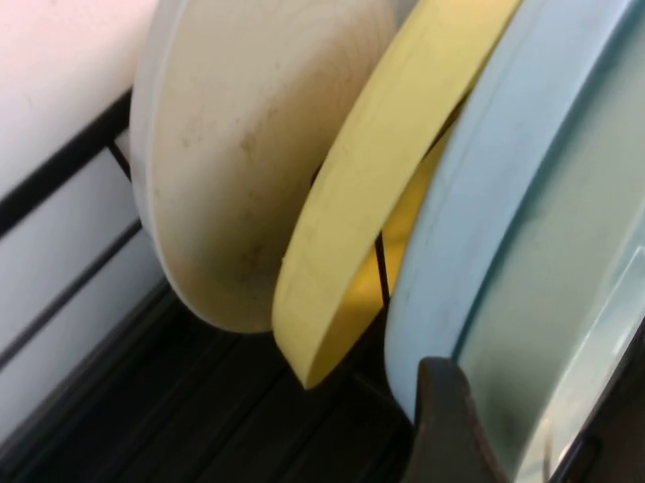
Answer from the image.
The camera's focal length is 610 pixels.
(1) How far away does the spot at pixel <429, 364> sit from the point where this was shot in cm?
Solution: 10.8 cm
(2) What's the distance from my viewpoint to the spot at pixel <174, 36> in cm?
Solution: 15.0 cm
(3) Tell me the distance from the camera to the spot at pixel <202, 310>. Give it in cm.
Solution: 20.0 cm
